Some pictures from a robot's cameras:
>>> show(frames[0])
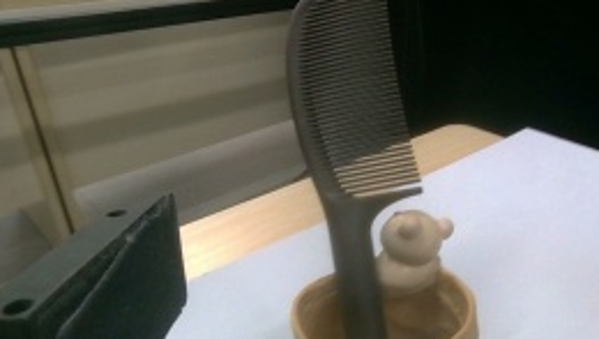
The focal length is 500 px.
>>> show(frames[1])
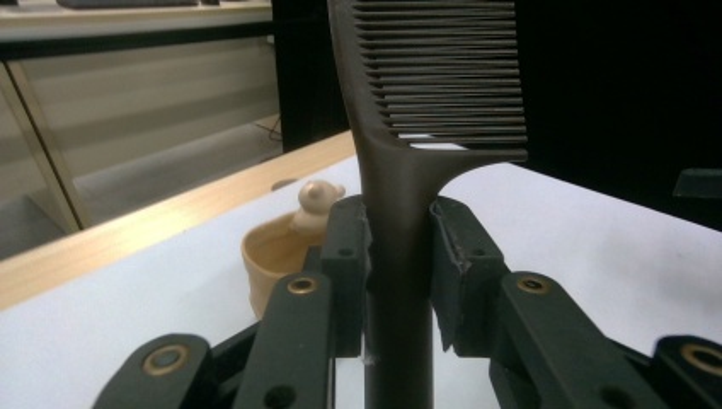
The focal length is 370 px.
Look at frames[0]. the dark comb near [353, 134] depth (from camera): 8.7 in.
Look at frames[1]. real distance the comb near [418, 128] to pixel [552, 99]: 32.1 in.
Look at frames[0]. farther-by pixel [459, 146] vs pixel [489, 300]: 10.0 in.
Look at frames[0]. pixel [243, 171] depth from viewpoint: 76.9 in.
